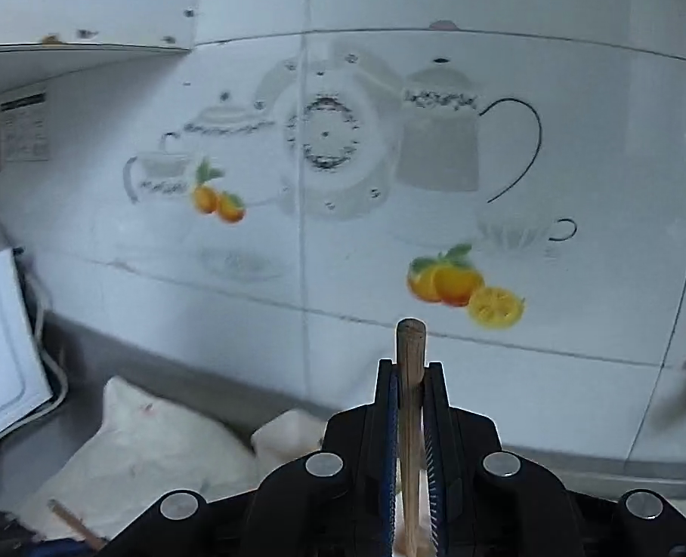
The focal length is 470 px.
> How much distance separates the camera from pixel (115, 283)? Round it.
55 centimetres
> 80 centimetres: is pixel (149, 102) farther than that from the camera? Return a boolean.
False
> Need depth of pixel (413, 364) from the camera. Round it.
12 centimetres
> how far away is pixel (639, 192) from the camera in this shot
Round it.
29 centimetres
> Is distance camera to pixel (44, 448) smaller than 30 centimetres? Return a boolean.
False
